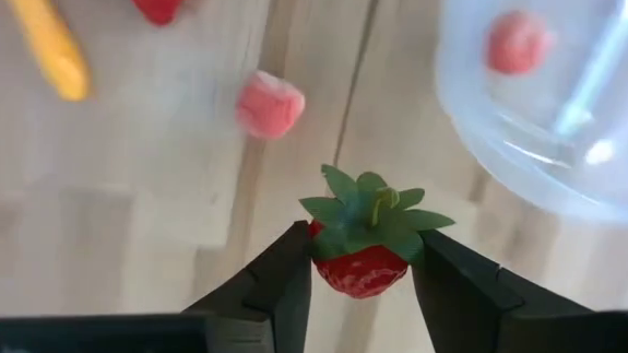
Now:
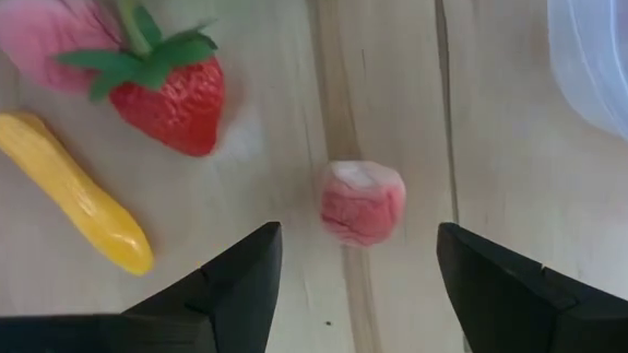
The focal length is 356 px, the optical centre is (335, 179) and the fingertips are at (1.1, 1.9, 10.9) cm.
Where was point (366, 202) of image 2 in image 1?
[271, 99]
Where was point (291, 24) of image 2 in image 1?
out of view
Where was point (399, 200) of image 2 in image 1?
[296, 107]
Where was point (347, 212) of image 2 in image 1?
[256, 103]
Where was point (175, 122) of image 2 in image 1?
out of view
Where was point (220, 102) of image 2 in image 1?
out of view
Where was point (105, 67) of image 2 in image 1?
out of view
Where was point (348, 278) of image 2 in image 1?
[244, 156]
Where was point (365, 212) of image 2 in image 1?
[268, 105]
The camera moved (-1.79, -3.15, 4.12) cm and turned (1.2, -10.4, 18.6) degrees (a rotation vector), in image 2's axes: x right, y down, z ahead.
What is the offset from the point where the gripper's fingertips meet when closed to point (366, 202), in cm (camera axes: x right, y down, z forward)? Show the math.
Same point in image 1: (271, 99)
Lens distortion: small
With the camera's turn undone = (271, 99) rotated by (-1.2, 10.4, -18.6) degrees = (315, 122)
Disparity in y = 122 − 202 = -80 px
Pixels from centre = 122 − 179 = -57 px
Depth = (focal length × move down − pixels from centre × move ahead) / disparity = (356 × (-3.15) − (-57) × 4.12) / (-80) = (-1121.4 − (-234.84)) / (-80) = -886.56 / (-80) = 11.1 cm
Right of the camera = (x − centre x) × depth / focal length = (366 − 335) × 11.1 / 356 = 1.0 cm
Down from the camera = (y − centre y) × depth / focal length = (202 − 179) × 11.1 / 356 = 0.7 cm
Offset = (right, down, depth) − fingertips = (1.0, 0.7, 11.1) − (1.1, 1.9, 10.9) = (-0.1, -1.2, 0.2) cm
Would the fingertips close on that exact spot? maybe
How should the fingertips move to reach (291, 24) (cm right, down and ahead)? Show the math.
Same point in image 1: out of view, so can't triangulate
Depth ≈ 12.2 cm
Right of the camera = (x − centre x) × depth / focal length = (291 − 335) × 12.2 / 356 = -1.5 cm
Down from the camera = (y − centre y) × depth / focal length = (24 − 179) × 12.2 / 356 = -5.3 cm
Offset = (right, down, depth) − fingertips = (-1.5, -5.3, 12.2) − (1.1, 1.9, 10.9) = (-2.6, -7.2, 1.3) cm
Would the fingertips close on that exact spot? no
